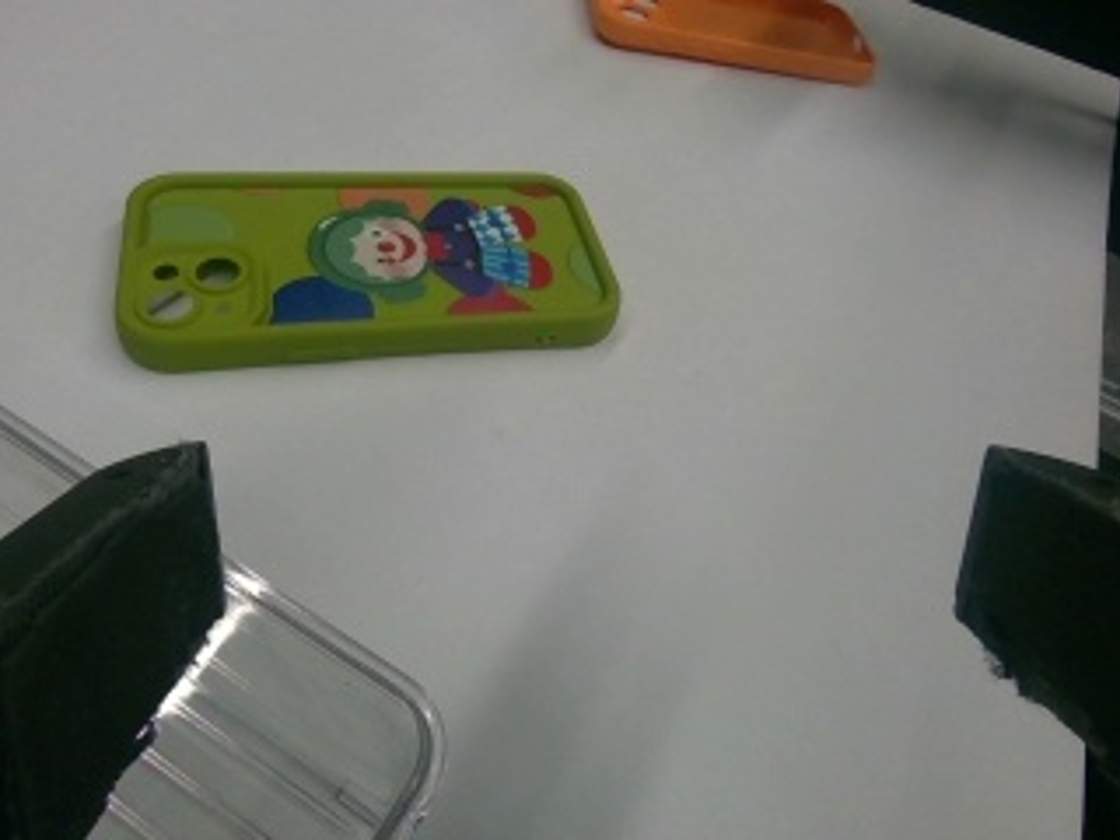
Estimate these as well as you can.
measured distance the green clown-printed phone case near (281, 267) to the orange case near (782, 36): 32.9cm
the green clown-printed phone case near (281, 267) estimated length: 14.8cm
